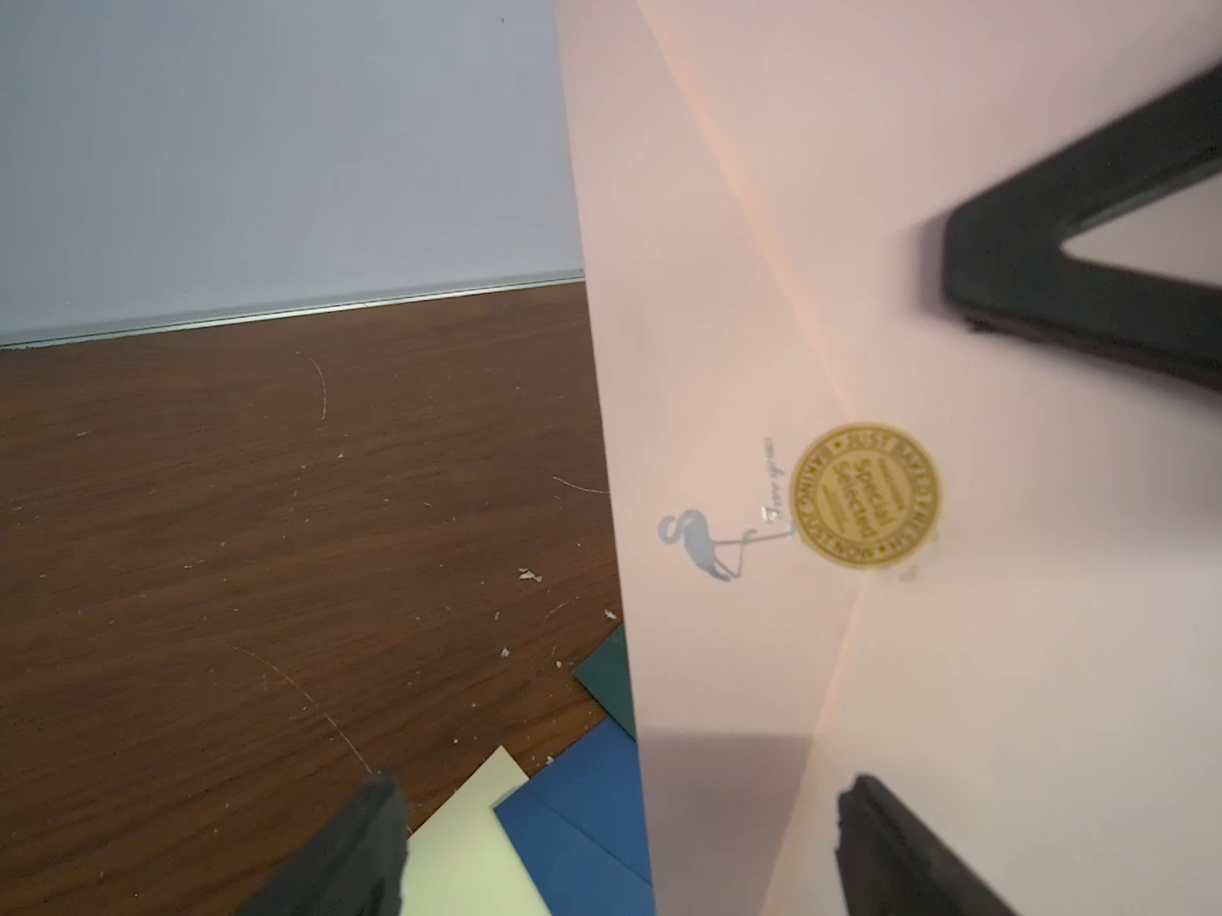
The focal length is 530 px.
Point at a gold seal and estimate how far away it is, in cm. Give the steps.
Position in the image: (866, 480)
Opposite edges: (865, 424), (865, 566)
Apparent span = 566 - 424 = 142 px
Actual span ≈ 2.7 cm
Distance = focal length * actual span / apparent span = 530 * 2.7 / 142 = 10.1 cm
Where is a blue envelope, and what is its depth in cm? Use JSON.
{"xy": [572, 819], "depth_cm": 27.6}
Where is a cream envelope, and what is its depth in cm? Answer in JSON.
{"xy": [1056, 674], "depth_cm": 9.7}
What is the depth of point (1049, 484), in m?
0.09
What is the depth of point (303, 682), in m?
0.29
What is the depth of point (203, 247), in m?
0.43
